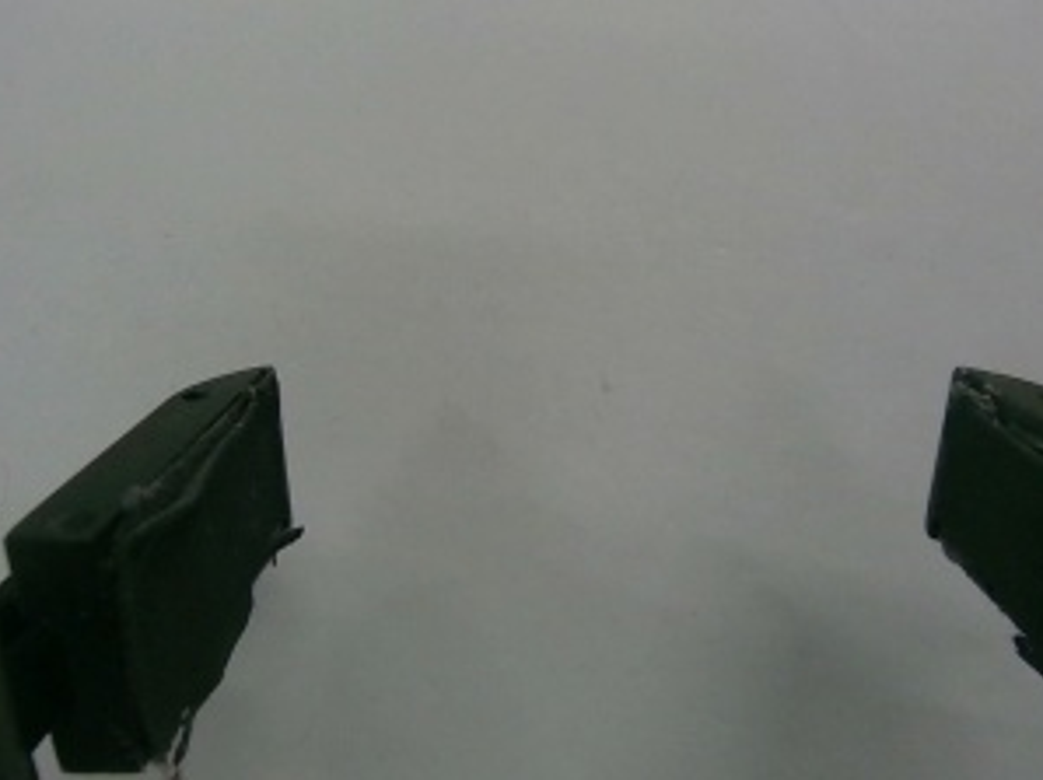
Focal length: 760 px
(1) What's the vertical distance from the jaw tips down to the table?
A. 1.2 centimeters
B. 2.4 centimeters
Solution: B. 2.4 centimeters
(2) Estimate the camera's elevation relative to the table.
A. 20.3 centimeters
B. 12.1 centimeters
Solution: B. 12.1 centimeters
